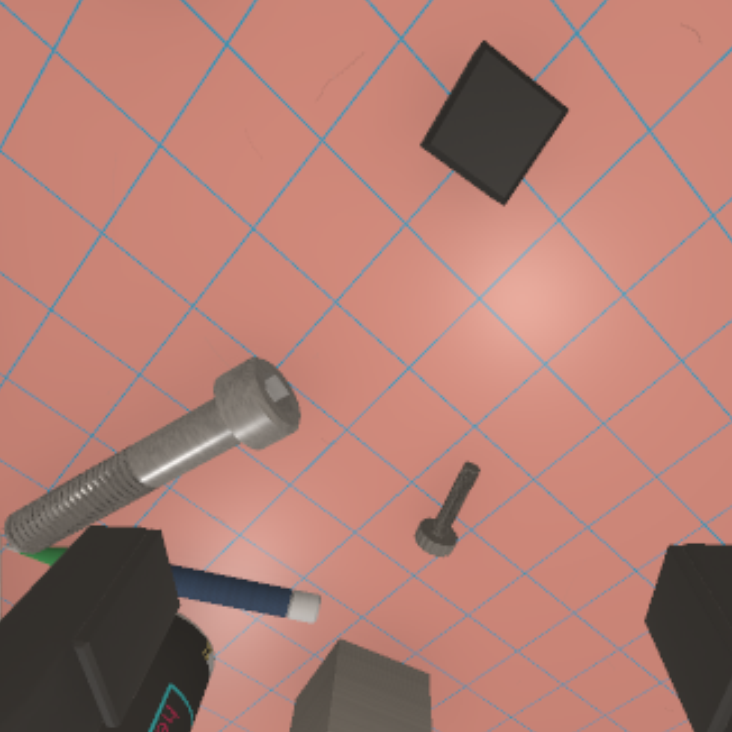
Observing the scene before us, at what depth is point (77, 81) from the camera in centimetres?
15.0

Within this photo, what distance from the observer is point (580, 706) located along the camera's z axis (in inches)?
8.61

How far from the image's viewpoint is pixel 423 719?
194mm

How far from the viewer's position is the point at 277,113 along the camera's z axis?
5.86 inches

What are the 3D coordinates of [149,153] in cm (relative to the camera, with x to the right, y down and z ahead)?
(-5.5, -5.3, 15.4)

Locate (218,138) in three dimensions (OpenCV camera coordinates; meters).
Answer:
(-0.036, -0.057, 0.152)

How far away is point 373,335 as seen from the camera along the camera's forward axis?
16.7 cm

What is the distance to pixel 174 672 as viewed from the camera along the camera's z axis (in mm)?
187

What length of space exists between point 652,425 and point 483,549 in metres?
0.07

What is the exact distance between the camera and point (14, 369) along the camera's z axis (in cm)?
17.9

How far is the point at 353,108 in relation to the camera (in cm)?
14.7
